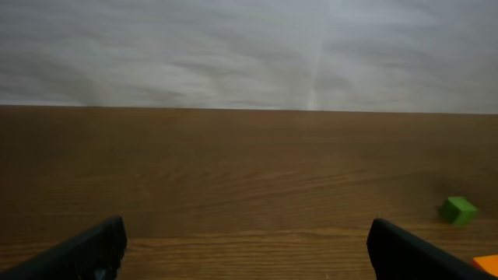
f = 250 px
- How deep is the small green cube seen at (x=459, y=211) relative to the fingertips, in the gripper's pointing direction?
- approx. 19.8 cm
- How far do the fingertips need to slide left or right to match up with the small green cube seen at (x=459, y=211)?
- 28.6 cm right
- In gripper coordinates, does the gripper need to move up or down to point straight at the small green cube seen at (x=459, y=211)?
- down
